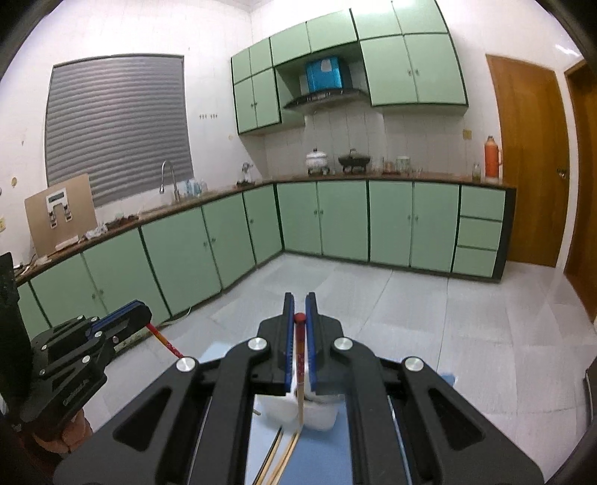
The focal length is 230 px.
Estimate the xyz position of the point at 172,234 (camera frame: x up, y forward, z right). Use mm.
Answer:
(63, 1393, -865)

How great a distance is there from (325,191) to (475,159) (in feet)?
4.83

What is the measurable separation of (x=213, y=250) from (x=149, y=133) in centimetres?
124.5

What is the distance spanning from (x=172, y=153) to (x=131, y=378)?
1.88 m

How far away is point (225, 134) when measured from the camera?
2252mm

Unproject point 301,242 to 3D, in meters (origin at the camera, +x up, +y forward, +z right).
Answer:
(0.017, 2.305, 0.022)

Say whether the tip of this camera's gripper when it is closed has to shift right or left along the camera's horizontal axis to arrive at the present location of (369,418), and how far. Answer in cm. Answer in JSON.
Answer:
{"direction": "right", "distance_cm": 1.6}

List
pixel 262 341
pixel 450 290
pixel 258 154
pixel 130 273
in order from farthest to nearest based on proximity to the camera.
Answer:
pixel 258 154 > pixel 450 290 > pixel 130 273 > pixel 262 341

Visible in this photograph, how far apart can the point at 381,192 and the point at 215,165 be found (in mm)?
1677

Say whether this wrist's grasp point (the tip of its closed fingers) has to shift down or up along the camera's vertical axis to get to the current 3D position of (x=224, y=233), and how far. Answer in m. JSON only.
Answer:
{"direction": "up", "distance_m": 0.121}

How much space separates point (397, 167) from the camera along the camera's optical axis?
163.6 cm

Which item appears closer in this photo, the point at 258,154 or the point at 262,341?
the point at 262,341

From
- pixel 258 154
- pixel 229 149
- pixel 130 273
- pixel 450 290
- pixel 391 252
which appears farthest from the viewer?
pixel 258 154

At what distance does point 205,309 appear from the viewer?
5.283 feet

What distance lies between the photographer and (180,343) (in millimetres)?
1256

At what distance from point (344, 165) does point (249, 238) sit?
1.08m

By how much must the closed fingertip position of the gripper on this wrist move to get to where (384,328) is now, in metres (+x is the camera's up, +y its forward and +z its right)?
(-0.466, 1.097, 0.502)

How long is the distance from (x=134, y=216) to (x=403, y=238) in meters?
2.05

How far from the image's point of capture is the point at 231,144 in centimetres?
234.6

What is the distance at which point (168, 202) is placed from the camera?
6.020 feet

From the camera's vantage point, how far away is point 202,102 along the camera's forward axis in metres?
1.91

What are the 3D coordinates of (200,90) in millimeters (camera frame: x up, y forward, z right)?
(1627, 1854, -1042)

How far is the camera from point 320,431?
1.066ft

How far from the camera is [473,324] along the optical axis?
1.06 m

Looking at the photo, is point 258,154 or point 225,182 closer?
point 225,182

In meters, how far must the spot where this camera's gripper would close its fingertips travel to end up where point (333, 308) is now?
1.44
